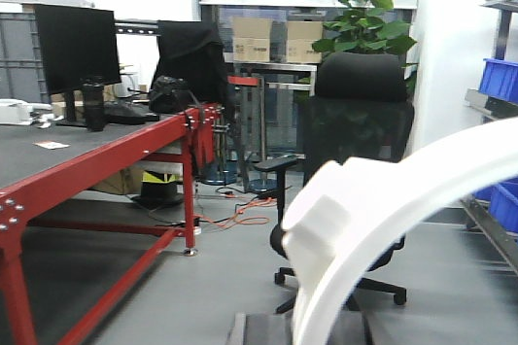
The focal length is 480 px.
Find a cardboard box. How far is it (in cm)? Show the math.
Pixel: (251, 31)
Opposite edges: (233, 38), (269, 40)
Apparent span = sqrt((269 - 233)^2 + (40 - 38)^2) = 36 px
True span ≈ 25.3 cm
Distance from the camera = focal length * true span / apparent span = 480 * 25.3 / 36 = 337.3 cm
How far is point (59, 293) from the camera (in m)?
2.21
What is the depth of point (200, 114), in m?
2.54
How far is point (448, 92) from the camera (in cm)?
288.8
